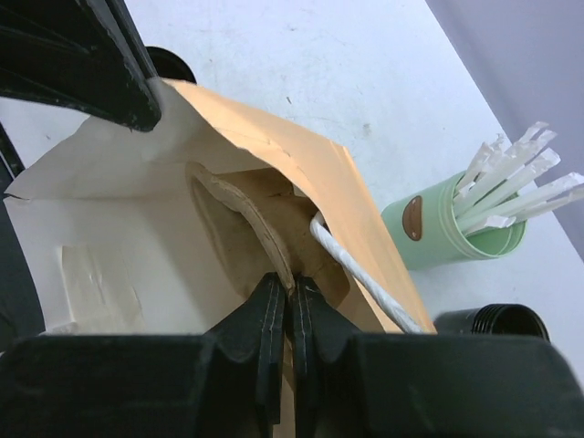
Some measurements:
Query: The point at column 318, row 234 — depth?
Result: 13.7 centimeters
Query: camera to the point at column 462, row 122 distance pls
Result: 62.2 centimeters
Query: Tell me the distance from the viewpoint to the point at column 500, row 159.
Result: 37.0 centimeters
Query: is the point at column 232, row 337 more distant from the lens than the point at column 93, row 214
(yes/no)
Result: no
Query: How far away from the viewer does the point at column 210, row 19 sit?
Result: 52.2 centimeters
